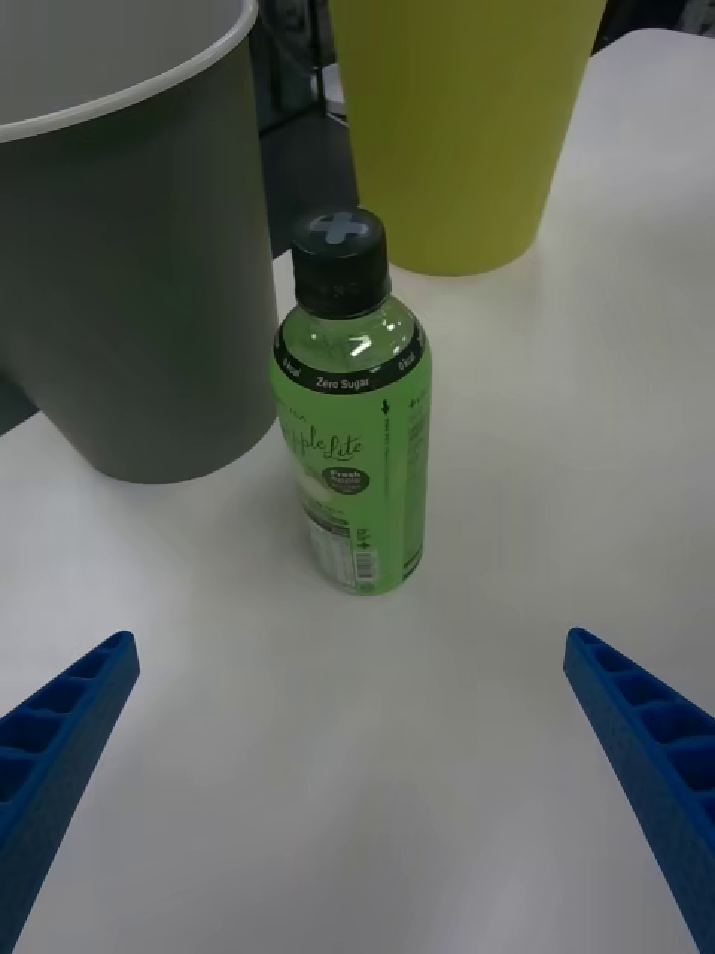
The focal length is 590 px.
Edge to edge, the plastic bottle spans 0.060 metres.
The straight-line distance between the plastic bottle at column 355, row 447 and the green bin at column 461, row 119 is 0.290 metres.
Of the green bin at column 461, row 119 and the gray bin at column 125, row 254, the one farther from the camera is the green bin.
